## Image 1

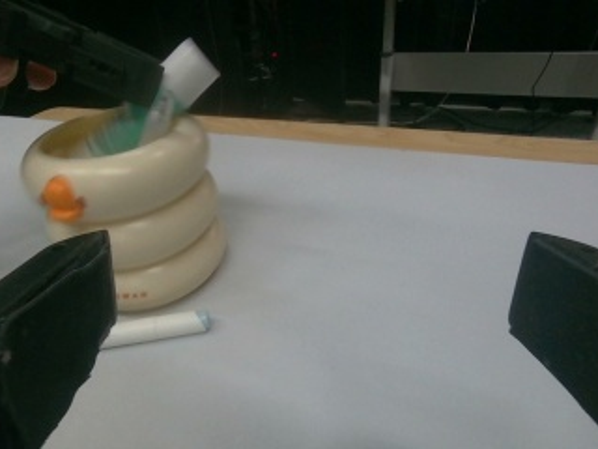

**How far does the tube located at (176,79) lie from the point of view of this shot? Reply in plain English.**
211 mm.

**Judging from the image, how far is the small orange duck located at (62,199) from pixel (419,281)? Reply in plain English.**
I'd say 199 mm.

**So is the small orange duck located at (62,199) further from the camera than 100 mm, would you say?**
Yes

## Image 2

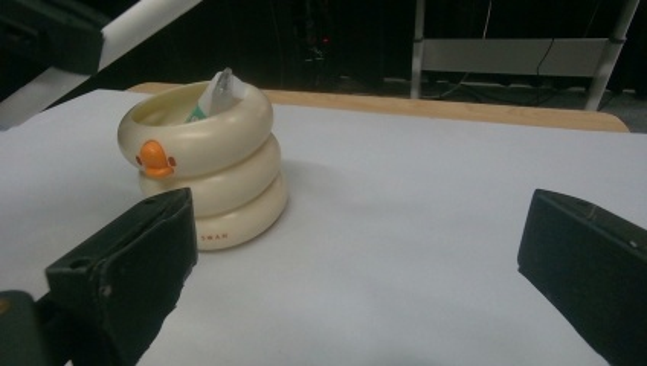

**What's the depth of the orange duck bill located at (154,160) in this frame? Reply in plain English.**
Roughly 187 mm.

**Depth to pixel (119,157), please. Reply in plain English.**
379 mm from the camera.

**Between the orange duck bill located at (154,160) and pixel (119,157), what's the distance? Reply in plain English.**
It comes to 238 mm.

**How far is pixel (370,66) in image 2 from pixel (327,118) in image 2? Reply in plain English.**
roughly 1573 mm

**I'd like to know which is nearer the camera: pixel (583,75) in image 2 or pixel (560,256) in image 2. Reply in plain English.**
Pixel (560,256) in image 2 is nearer.

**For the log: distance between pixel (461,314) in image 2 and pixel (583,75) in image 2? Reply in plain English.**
About 1665 mm apart.

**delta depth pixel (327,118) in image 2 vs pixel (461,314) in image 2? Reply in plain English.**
Just about 226 mm.

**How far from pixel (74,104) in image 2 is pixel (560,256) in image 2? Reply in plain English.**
~695 mm

